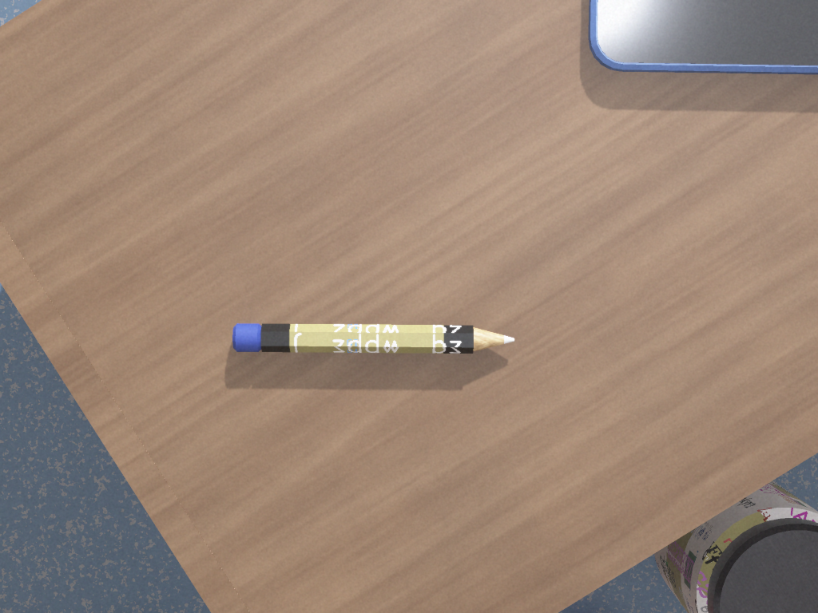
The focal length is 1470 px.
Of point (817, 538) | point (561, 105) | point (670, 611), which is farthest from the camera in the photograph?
point (670, 611)

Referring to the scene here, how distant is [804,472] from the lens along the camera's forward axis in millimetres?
662

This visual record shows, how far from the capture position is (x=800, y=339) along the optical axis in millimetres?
462

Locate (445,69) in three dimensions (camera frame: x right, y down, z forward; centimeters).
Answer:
(1.1, -7.4, 45.8)

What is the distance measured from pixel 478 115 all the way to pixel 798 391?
133mm

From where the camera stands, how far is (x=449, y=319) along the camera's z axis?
0.462 metres

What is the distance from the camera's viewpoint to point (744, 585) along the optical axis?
0.538 metres

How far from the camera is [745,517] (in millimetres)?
557

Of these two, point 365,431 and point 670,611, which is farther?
point 670,611

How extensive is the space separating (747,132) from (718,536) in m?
0.174

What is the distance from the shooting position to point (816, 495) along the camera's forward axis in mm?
663

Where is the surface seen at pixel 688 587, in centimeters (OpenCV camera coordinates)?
(10.9, 11.0, 57.5)

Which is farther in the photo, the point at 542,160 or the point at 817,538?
the point at 817,538

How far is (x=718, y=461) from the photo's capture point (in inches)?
18.26

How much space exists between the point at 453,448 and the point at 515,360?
3.4cm

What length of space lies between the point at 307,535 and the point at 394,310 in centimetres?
7.6

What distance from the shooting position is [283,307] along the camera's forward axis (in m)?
0.462

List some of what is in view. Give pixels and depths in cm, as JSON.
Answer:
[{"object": "pencil", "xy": [363, 338], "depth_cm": 45.4}]
